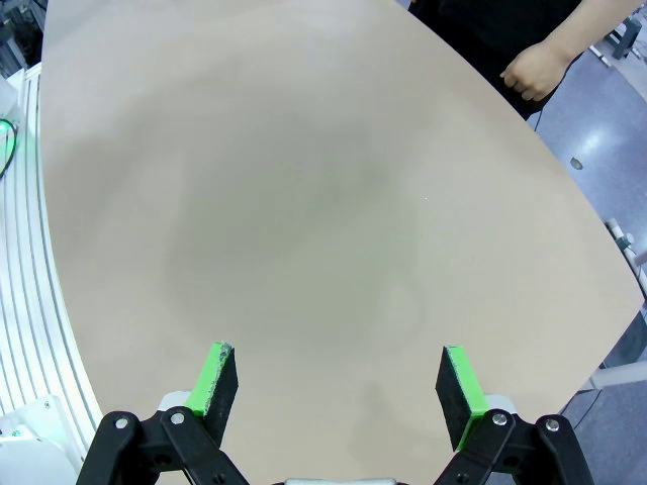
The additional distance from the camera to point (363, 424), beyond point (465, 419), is 0.19 m.
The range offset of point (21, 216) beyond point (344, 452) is 0.21 m.
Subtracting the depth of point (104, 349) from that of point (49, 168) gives 0.07 m.
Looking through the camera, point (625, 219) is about 1.45 m away.
